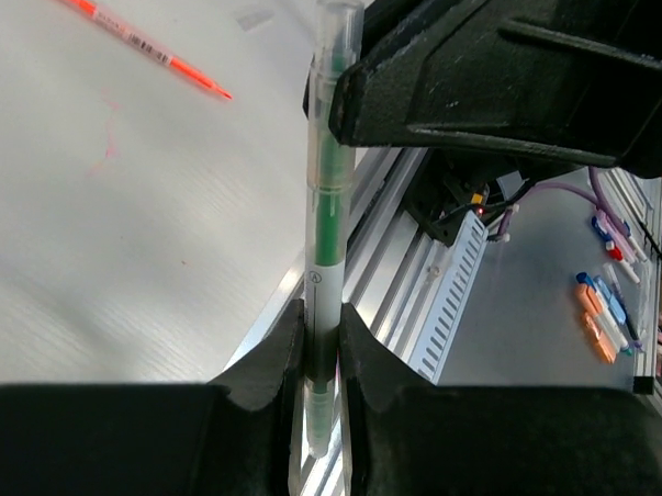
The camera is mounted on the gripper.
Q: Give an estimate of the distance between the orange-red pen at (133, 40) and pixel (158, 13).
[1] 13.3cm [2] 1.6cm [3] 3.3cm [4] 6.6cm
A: [3] 3.3cm
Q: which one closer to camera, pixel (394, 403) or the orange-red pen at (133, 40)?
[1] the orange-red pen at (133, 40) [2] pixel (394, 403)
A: [2] pixel (394, 403)
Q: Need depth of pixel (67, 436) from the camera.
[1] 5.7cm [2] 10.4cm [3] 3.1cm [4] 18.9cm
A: [3] 3.1cm
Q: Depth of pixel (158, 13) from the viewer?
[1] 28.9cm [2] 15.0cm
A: [1] 28.9cm
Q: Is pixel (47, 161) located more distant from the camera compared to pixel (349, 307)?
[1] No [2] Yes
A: [2] Yes
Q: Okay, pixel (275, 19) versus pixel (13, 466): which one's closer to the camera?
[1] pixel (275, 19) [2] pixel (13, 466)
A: [2] pixel (13, 466)
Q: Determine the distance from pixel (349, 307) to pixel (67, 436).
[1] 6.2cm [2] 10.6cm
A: [2] 10.6cm
